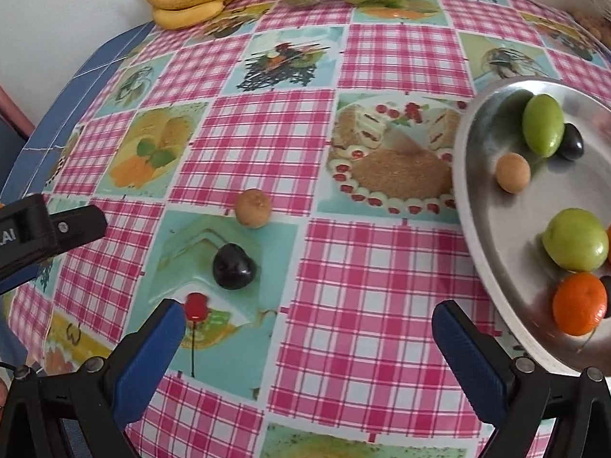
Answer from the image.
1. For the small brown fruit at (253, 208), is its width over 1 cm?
Yes.
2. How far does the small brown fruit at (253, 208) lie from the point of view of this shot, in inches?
Approx. 7.0 in.
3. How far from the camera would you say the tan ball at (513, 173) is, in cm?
Approx. 15.0 cm.
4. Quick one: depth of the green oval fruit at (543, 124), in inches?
Approx. 5.8 in.
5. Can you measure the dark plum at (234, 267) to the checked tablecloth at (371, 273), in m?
Approx. 0.079 m.
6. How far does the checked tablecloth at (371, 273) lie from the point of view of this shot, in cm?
Approx. 16.5 cm.
